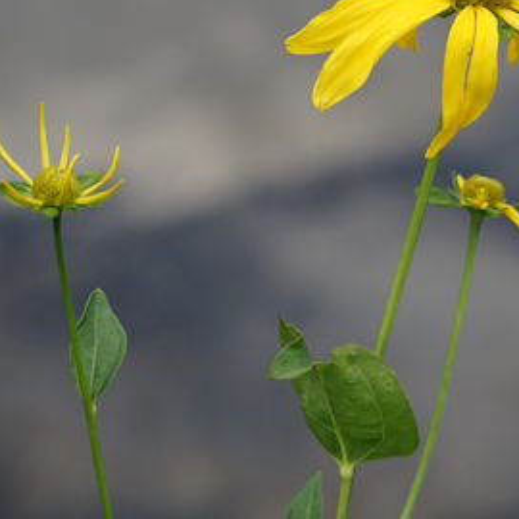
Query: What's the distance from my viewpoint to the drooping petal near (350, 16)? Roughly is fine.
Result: It's roughly 305 mm from the lens.
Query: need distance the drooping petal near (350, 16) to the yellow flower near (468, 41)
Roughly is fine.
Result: Around 25 mm, point to point.
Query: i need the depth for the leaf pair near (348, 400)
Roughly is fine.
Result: It's 308 mm away.
